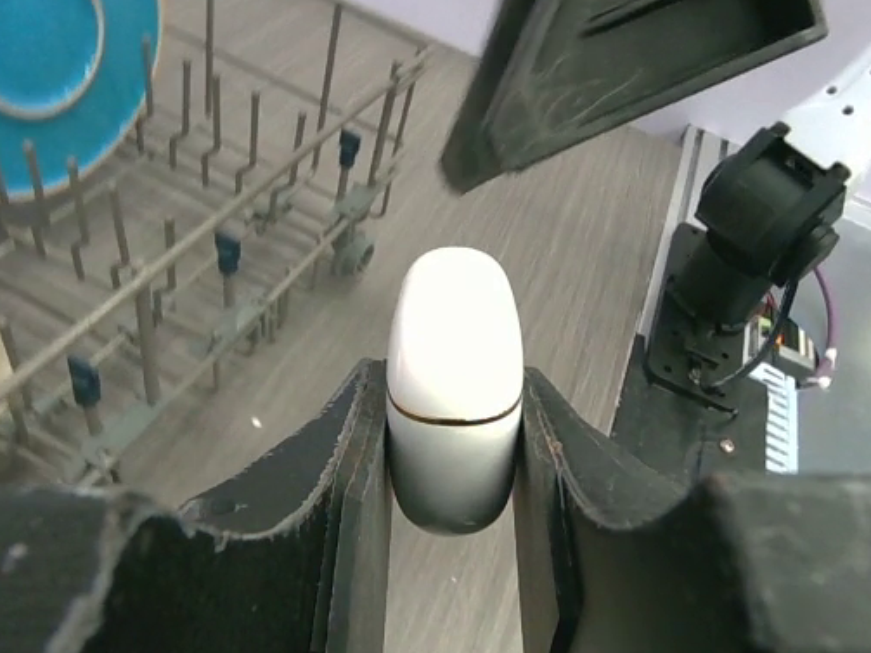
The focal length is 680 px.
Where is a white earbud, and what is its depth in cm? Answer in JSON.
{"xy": [456, 342], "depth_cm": 10.8}
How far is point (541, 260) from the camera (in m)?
0.535
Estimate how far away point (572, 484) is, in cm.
8.0
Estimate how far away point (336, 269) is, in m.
0.452
